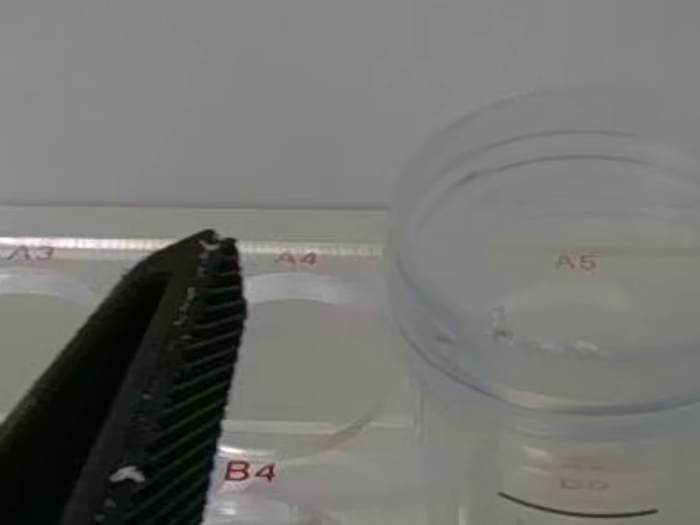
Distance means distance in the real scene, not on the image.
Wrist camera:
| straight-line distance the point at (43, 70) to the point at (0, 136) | 23 millimetres |
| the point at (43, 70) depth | 267 millimetres |
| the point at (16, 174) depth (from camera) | 287 millimetres |
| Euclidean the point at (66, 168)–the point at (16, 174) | 12 millimetres |
